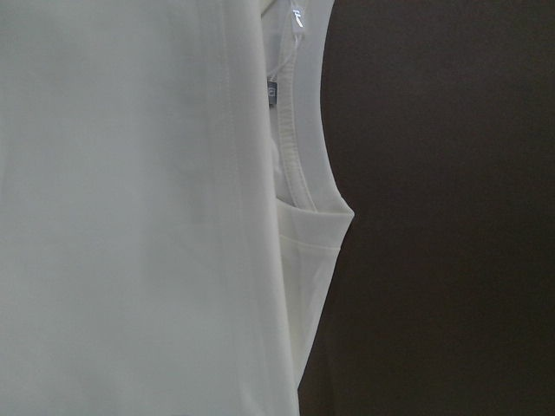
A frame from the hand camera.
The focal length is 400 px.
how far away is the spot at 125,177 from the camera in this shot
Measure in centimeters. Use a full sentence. The spot at 125,177 has a depth from the camera of 27.5 centimeters.
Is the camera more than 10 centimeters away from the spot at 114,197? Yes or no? yes
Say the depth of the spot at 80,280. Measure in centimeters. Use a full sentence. From the lens, the spot at 80,280 is about 27.6 centimeters away.
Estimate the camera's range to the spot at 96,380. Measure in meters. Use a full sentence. The spot at 96,380 is at a depth of 0.262 meters.
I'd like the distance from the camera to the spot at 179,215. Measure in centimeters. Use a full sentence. The z-distance from the camera to the spot at 179,215 is 26.5 centimeters.
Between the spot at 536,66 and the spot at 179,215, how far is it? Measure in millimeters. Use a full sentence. Measured in 3D, the distance from the spot at 179,215 to the spot at 536,66 is 233 millimeters.
